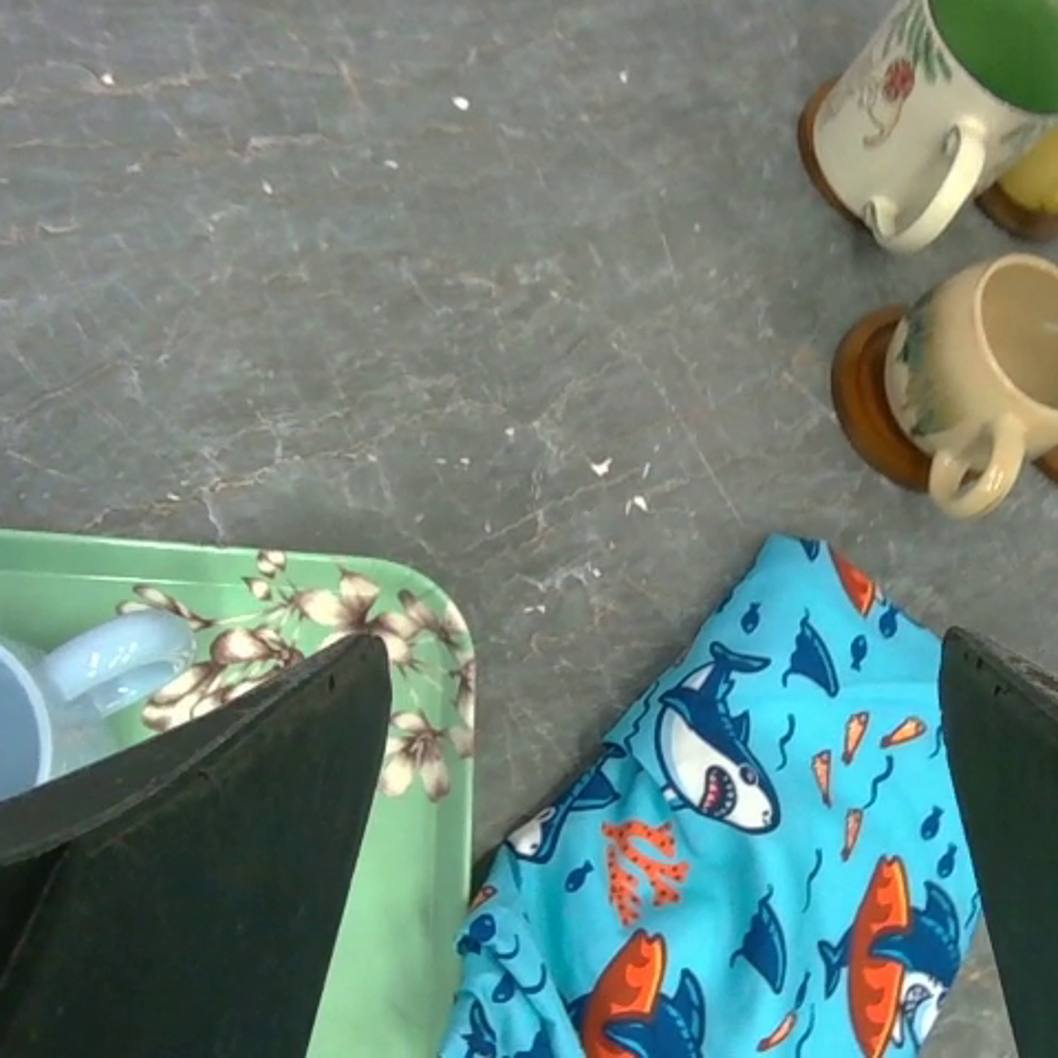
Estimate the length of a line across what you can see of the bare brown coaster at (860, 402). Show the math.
True size ≈ 8.9 cm
Edge pixels: (861, 320), (889, 476)
Size in the image = √((889 − 861)² + (476 − 320)²) = 158 px
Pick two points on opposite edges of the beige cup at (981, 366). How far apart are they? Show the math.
True size ≈ 9.7 cm
Edge pixels: (917, 301), (1057, 444)
Size in the image = √((1057 − 917)² + (444 − 301)²) = 200 px
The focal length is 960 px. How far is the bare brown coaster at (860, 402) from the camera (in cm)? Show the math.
Distance from the camera = focal length × true size ÷ size in the image = 960 × 8.9 ÷ 158 = 54.1 cm
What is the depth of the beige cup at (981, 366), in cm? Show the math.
Distance from the camera = focal length × true size ÷ size in the image = 960 × 9.7 ÷ 200 = 46.6 cm
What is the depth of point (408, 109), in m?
0.469
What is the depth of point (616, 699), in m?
0.427
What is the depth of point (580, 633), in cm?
42.9
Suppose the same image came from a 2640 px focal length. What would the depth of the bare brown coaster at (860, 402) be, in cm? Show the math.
Distance from the camera = focal length × true size ÷ size in the image = 2640 × 8.9 ÷ 158 = 148.7 cm
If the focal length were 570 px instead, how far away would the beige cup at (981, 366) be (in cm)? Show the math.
Distance from the camera = focal length × true size ÷ size in the image = 570 × 9.7 ÷ 200 = 27.6 cm
